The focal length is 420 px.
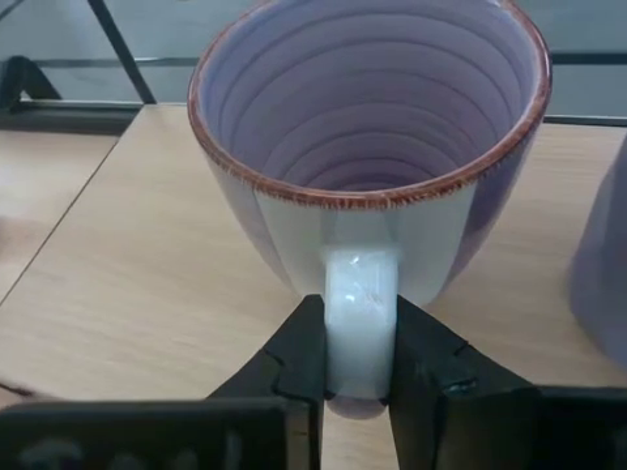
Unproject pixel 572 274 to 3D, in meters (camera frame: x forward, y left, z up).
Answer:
(0.165, -0.100, -0.015)

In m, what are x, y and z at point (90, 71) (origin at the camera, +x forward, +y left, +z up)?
(2.172, 1.160, 0.853)

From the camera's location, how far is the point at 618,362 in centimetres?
15.0

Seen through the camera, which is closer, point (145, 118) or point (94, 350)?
point (94, 350)

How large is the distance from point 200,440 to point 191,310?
0.170 metres

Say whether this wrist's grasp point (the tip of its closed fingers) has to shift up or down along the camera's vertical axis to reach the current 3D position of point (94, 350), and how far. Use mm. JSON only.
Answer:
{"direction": "down", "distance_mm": 34}

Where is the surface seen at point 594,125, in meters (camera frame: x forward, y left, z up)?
(0.233, -0.153, 0.060)

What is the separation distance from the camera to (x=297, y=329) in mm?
83

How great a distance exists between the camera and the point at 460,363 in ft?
0.226

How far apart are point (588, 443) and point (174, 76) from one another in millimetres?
2268

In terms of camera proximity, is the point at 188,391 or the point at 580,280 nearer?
the point at 580,280

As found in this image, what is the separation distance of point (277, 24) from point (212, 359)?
134 millimetres

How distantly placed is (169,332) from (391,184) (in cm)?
11.9

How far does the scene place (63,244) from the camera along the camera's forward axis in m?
0.235

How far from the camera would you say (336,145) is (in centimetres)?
15.5

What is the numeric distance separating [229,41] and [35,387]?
0.173m

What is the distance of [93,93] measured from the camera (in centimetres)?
203.9

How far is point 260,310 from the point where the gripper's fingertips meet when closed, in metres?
0.090

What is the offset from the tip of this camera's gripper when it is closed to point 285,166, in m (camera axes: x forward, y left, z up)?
(0.039, 0.018, 0.043)

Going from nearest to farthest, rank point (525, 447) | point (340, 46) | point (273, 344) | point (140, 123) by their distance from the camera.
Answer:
point (525, 447), point (273, 344), point (340, 46), point (140, 123)

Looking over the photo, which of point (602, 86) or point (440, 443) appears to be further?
point (602, 86)

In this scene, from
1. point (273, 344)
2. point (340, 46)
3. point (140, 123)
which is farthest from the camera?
point (140, 123)

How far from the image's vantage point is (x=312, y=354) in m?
0.072

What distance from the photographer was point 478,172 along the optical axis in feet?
0.282

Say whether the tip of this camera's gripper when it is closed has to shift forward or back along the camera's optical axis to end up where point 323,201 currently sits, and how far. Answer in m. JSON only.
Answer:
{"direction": "back", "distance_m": 0.025}

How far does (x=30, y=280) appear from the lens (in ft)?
0.733
